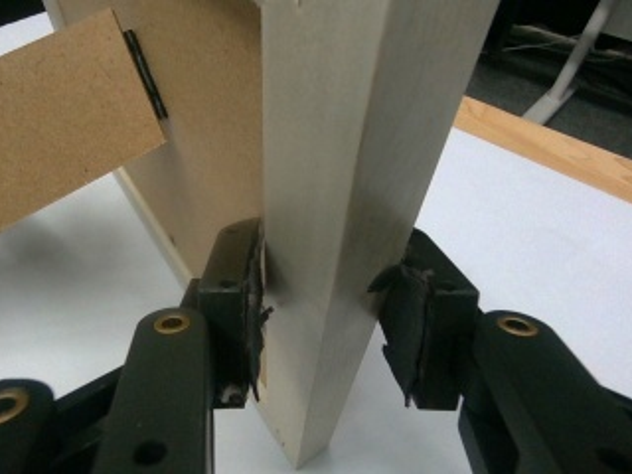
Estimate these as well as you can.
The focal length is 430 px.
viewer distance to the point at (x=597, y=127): 1449 millimeters
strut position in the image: (x=326, y=196)
